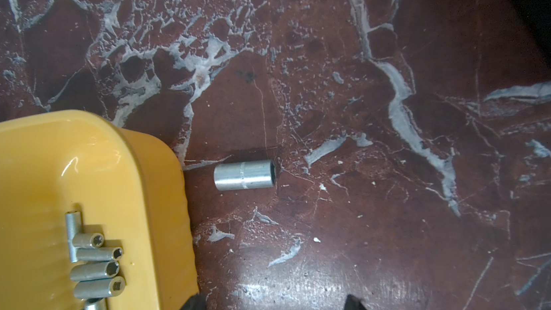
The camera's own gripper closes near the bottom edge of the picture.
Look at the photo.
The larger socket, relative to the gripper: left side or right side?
left

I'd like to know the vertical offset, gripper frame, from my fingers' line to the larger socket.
up 0.6 in

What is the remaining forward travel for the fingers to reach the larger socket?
about 3.5 in

